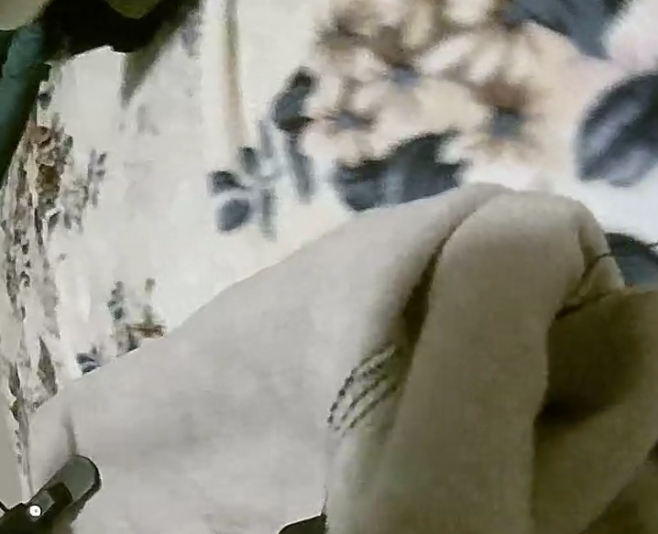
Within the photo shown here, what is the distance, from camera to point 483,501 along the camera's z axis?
0.208 feet

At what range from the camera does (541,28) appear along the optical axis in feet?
0.475

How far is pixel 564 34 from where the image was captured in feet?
0.455

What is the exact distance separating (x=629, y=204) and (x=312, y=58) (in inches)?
6.10

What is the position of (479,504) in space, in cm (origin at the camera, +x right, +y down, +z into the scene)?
(1.8, 2.9, 6.3)

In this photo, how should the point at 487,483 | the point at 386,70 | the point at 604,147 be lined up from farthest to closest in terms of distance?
1. the point at 386,70
2. the point at 604,147
3. the point at 487,483

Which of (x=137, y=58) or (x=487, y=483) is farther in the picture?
(x=137, y=58)

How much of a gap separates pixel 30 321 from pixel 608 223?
845mm

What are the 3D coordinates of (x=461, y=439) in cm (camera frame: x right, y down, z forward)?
(1.6, 2.1, 6.6)

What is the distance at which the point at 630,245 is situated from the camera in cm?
12.3

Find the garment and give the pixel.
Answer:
(254,407)

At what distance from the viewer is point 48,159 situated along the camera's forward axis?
71.2 cm

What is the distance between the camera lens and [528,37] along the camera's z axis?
148mm

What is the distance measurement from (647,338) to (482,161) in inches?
3.45

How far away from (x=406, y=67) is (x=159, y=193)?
235 millimetres

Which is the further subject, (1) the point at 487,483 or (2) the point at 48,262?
(2) the point at 48,262

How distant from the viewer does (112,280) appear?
451mm

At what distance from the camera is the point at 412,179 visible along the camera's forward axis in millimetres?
182
